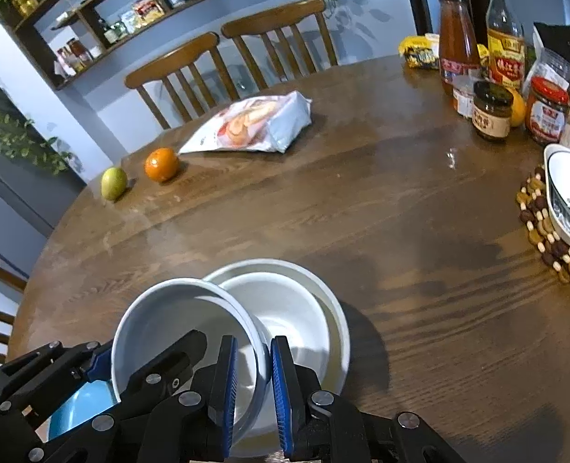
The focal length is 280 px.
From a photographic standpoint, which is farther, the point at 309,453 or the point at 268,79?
the point at 268,79

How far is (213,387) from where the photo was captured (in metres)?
0.078

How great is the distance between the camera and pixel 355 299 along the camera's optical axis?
234 millimetres

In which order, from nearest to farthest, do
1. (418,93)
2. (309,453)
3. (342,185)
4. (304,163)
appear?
(309,453) → (342,185) → (304,163) → (418,93)

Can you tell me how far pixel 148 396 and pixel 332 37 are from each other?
1.532m

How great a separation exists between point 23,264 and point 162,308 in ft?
5.248

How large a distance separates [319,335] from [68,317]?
0.394 meters

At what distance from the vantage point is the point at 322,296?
7.15 inches

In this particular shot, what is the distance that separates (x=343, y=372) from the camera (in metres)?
0.145

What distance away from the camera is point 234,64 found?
1.184m

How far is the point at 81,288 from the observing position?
0.363 metres

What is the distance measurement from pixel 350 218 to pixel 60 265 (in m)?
0.533

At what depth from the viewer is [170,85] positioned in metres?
1.053

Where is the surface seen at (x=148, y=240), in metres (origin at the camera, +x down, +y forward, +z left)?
(0.009, 0.373, 0.193)

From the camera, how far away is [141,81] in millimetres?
989

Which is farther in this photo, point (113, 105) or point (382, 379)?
point (113, 105)

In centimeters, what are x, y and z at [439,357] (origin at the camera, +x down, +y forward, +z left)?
(9.1, 18.1, -12.3)

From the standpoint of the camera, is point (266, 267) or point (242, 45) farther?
point (242, 45)

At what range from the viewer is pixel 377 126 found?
0.383 m

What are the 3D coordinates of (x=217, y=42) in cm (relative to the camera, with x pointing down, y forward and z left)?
(-78.0, 94.7, 24.1)

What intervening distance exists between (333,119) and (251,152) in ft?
0.459

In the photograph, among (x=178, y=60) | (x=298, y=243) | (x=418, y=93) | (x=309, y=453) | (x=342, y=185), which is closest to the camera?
(x=309, y=453)

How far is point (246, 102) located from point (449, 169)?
0.360 meters
